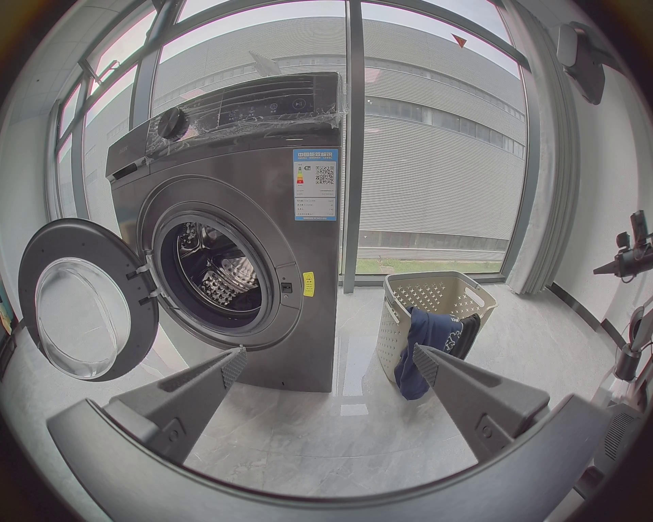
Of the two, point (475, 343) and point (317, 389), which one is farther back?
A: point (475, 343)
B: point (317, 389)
A
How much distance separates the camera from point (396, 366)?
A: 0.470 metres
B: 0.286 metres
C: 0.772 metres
A
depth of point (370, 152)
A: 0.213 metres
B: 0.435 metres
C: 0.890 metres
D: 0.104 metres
C
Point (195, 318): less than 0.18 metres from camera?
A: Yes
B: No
B
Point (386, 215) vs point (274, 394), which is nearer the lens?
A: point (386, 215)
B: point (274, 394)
B
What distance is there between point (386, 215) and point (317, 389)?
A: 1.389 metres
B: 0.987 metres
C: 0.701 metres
B
